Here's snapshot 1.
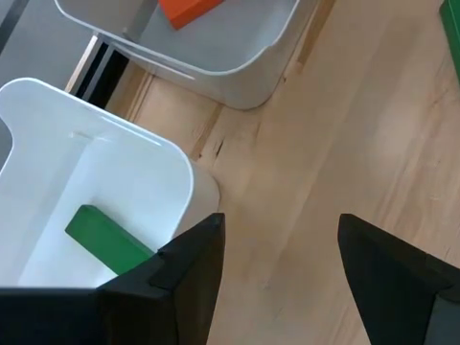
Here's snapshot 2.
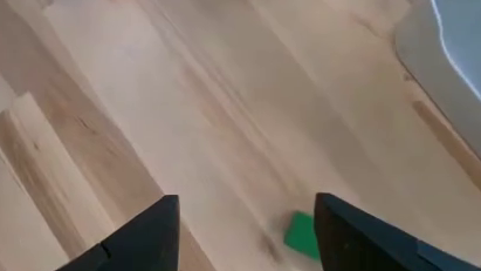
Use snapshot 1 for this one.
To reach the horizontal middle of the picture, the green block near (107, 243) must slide right.
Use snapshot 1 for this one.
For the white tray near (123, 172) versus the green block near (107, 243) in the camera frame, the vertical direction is up.
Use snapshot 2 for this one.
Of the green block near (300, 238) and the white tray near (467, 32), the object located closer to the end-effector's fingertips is the green block.
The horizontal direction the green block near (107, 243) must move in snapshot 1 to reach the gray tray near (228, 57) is right.
